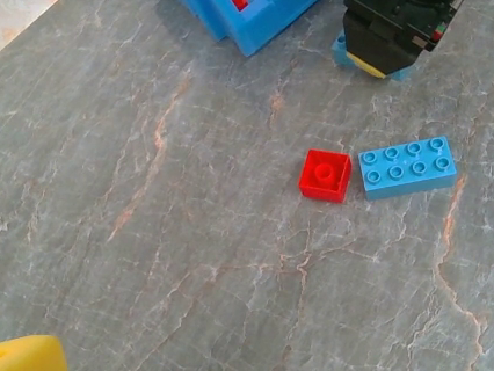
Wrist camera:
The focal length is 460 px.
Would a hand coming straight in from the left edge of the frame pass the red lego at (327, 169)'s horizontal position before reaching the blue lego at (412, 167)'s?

Yes

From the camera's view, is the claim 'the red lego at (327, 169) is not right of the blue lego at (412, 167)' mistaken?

No

